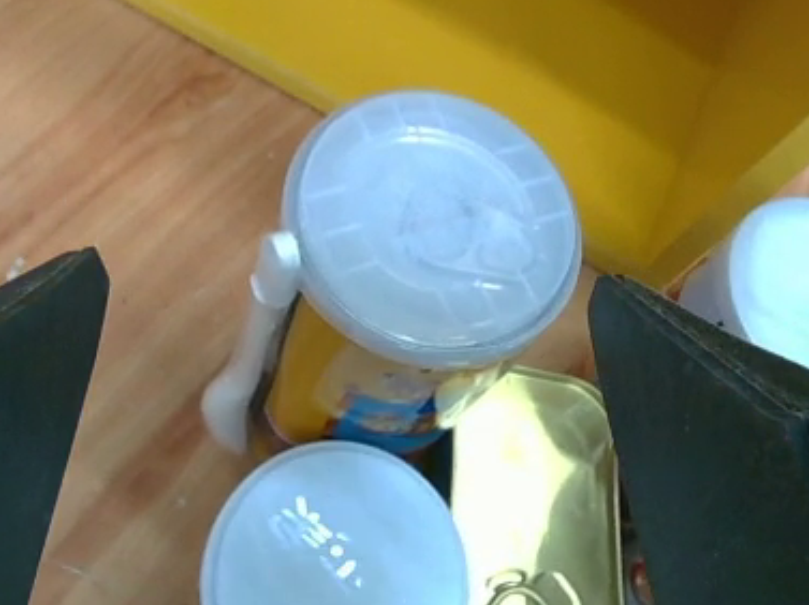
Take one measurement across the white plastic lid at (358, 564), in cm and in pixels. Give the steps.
Physical span ≈ 6.4 cm
Edges: (204, 564), (466, 564)
Apparent span = 466 − 204 = 262 px
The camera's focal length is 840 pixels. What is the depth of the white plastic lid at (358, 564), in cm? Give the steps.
Distance from the camera = focal length × physical span ÷ apparent span = 840 × 6.4 ÷ 262 = 20.5 cm
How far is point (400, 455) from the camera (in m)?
0.23
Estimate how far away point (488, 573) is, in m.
0.23
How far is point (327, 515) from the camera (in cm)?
20.5
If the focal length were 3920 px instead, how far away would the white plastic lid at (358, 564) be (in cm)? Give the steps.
Distance from the camera = focal length × physical span ÷ apparent span = 3920 × 6.4 ÷ 262 = 95.8 cm
